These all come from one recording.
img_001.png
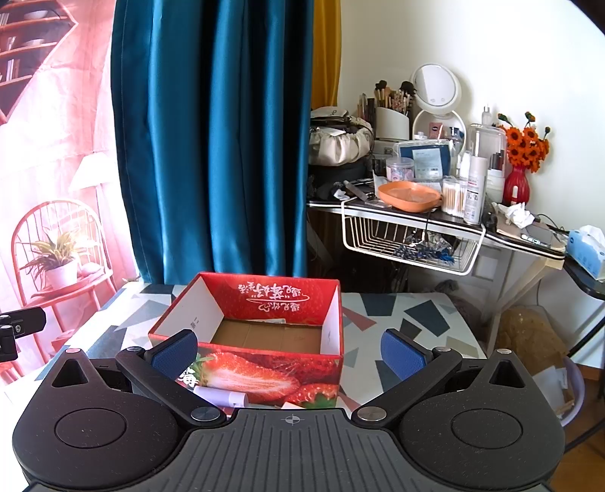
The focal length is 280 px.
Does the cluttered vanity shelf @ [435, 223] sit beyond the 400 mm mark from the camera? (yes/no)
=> yes
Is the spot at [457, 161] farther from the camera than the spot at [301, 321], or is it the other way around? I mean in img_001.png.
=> the spot at [457, 161]
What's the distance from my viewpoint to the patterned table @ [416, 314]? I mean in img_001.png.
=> 659 mm
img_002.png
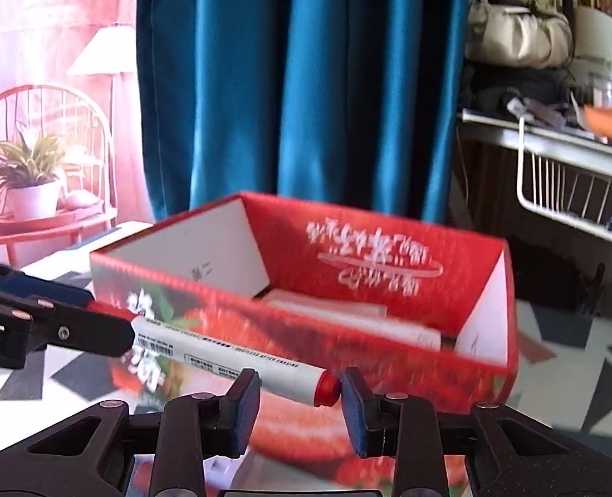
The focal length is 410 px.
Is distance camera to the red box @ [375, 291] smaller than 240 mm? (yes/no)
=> no
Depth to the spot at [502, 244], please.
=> 372 mm
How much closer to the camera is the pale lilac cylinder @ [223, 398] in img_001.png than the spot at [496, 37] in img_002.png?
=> 95 mm
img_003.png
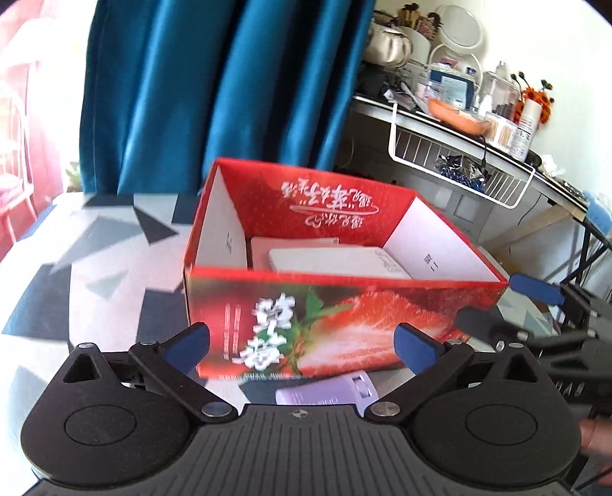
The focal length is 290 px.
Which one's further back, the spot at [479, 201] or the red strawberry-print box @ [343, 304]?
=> the spot at [479, 201]
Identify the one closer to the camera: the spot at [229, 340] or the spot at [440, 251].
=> the spot at [229, 340]
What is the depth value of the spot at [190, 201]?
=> 503 mm
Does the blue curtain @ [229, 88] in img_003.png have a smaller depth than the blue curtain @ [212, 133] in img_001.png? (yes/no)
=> yes
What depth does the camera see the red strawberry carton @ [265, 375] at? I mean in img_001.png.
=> 397 mm
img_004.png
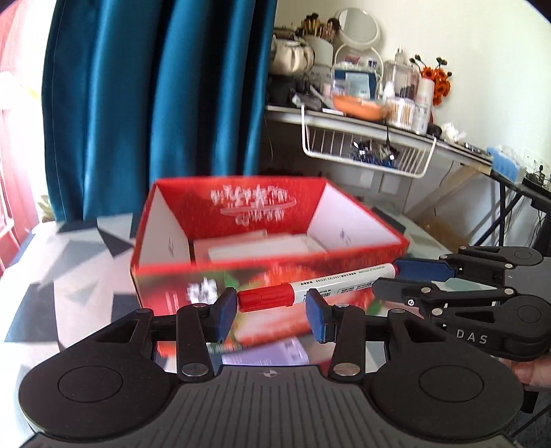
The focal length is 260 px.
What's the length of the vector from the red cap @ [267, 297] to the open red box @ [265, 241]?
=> 271 mm
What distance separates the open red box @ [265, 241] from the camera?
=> 422 mm
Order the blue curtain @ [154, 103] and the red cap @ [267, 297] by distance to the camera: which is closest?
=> the red cap
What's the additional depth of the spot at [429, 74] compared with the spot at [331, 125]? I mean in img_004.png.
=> 122 mm
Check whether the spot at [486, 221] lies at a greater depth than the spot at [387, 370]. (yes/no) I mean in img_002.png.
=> yes
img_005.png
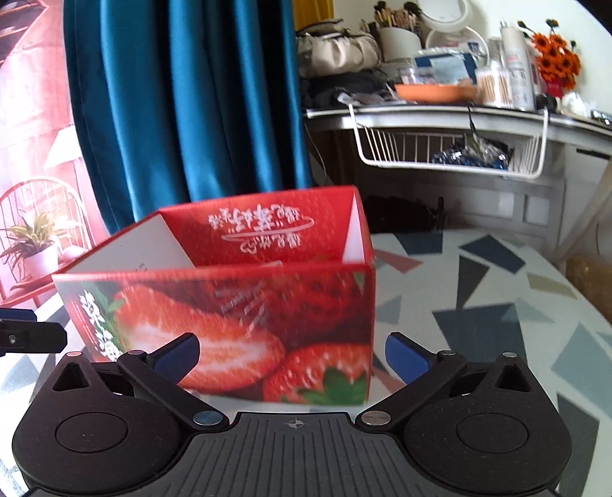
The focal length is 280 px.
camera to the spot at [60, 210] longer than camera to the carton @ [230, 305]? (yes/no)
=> yes
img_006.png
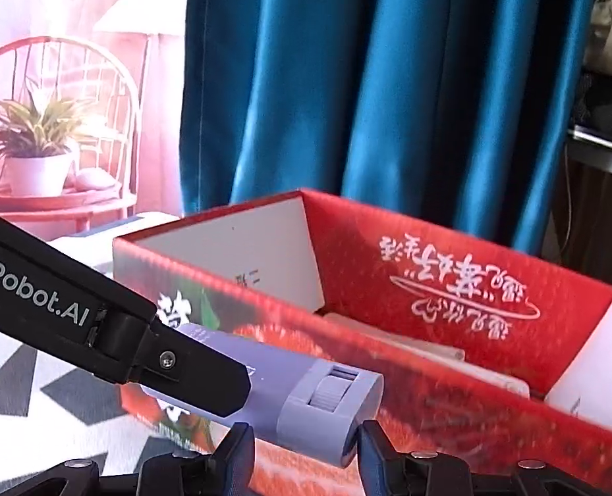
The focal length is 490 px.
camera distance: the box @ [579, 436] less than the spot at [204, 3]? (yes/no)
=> yes
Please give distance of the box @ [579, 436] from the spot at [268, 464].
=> 167 mm
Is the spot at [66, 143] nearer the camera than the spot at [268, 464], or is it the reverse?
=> the spot at [268, 464]
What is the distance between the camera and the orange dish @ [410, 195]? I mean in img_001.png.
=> 611 mm
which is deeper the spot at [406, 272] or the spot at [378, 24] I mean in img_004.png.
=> the spot at [378, 24]
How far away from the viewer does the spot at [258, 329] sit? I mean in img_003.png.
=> 204 mm
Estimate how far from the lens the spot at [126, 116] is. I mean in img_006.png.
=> 959 mm
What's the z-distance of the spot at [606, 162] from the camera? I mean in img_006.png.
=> 506 mm
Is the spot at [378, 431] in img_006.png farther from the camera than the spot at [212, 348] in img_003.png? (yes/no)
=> no
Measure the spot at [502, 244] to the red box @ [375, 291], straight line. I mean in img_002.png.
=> 145 mm
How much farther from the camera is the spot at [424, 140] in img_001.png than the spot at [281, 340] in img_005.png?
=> 547 mm
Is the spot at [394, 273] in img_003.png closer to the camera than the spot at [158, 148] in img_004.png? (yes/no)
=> yes
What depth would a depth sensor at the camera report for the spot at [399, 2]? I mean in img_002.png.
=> 476 mm
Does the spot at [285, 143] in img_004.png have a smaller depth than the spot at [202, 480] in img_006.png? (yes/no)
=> no
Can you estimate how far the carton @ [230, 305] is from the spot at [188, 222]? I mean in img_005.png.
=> 273 mm
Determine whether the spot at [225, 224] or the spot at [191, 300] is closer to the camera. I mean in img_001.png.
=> the spot at [191, 300]
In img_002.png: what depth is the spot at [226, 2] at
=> 483 mm
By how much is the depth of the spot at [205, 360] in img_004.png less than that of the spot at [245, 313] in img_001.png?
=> 558 mm
